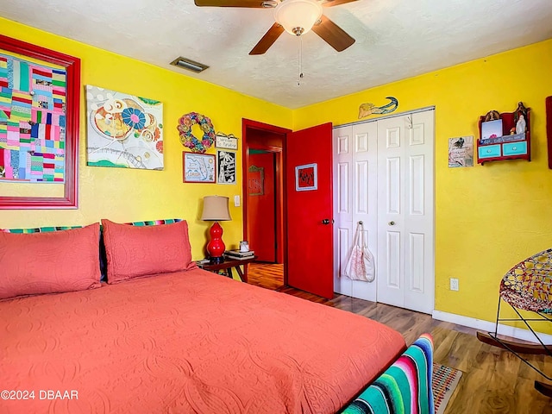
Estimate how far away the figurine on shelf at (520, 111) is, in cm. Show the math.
Opposite edges: (519, 101), (527, 126)
Real size ≈ 20.5 cm
Size in the image = sqrt((527 - 519)^2 + (126 - 101)^2) = 26 px
Focal length ≈ 290 px
Depth = focal length * real size / size in the image = 290 * 20.5 / 26 = 228.7 cm
